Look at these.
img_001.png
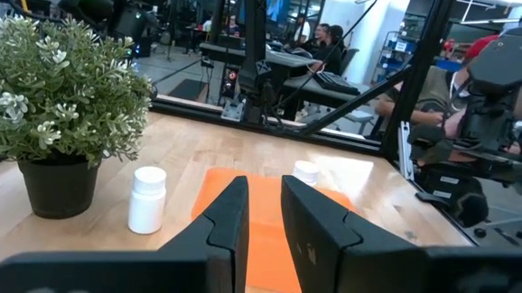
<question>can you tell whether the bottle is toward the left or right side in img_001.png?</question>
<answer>left</answer>
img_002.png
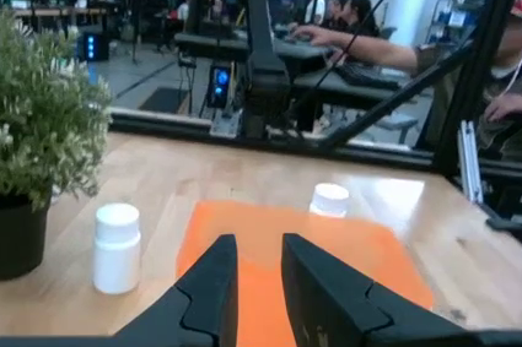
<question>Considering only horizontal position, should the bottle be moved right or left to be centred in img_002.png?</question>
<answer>right</answer>
